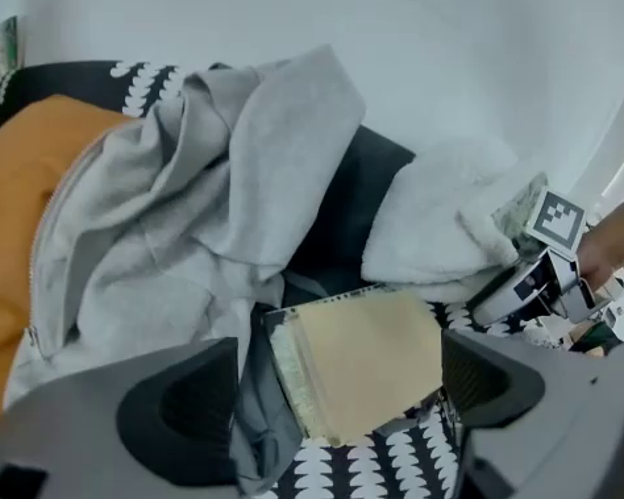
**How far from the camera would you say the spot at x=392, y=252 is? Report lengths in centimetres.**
33.2

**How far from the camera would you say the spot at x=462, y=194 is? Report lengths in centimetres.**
24.6

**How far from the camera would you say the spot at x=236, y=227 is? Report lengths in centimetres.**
18.3

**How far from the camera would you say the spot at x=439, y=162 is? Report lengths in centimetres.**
25.7

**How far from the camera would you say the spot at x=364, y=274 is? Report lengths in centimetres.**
37.9

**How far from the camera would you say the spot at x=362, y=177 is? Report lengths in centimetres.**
33.8

